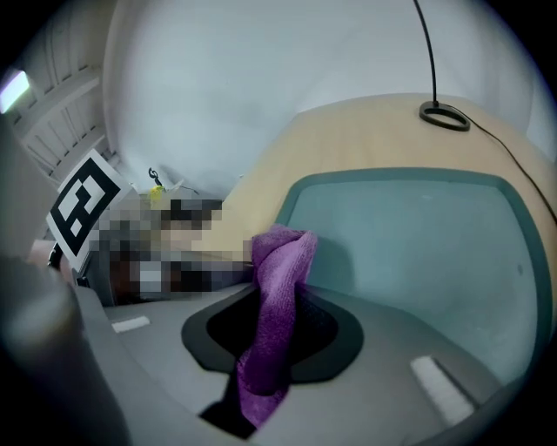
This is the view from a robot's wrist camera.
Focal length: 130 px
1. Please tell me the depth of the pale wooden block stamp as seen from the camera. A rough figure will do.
There isn't a pale wooden block stamp in this view.
2. Is the spot at 228,156 in excess of 30 in from the lens? Return a boolean.
true
3. Does this frame include the cloth? Return a boolean.
true
